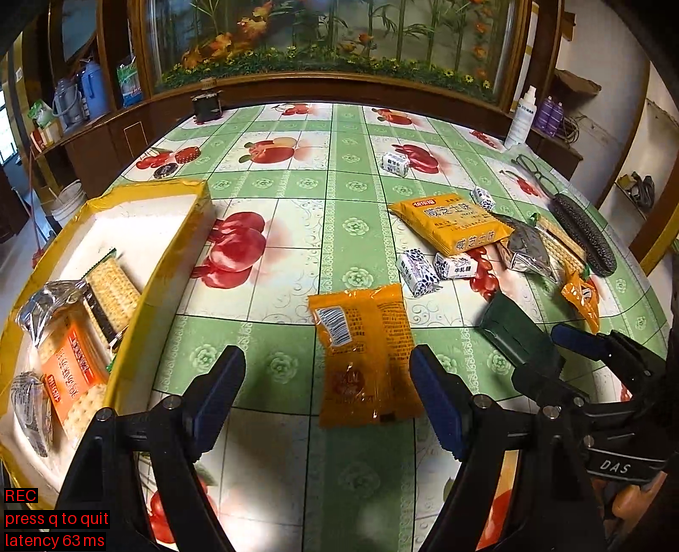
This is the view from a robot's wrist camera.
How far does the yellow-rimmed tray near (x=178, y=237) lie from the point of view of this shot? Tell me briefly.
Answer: Roughly 15.6 centimeters from the viewpoint.
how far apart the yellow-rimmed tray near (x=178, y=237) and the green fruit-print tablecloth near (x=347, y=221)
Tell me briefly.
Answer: Somewhere around 14.3 centimeters.
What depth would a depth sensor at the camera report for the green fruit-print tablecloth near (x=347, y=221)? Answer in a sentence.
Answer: The depth is 23.2 centimeters.
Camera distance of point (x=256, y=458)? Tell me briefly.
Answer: 11.5 centimeters from the camera.
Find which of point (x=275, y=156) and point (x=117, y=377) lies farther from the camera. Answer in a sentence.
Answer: Point (x=275, y=156) is further.
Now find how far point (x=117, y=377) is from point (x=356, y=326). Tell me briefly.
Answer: 13.5 centimeters or so.
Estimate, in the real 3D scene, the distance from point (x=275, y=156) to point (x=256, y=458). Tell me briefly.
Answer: Roughly 32.0 centimeters.
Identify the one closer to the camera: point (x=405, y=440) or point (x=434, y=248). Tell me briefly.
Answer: Point (x=405, y=440), it seems.
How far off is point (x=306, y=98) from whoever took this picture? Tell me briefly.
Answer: 95.8 centimeters or so.
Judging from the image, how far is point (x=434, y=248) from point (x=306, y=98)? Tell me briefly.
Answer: Somewhere around 108.5 centimeters.
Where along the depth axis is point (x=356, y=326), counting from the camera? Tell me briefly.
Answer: 15.0 centimeters, roughly.
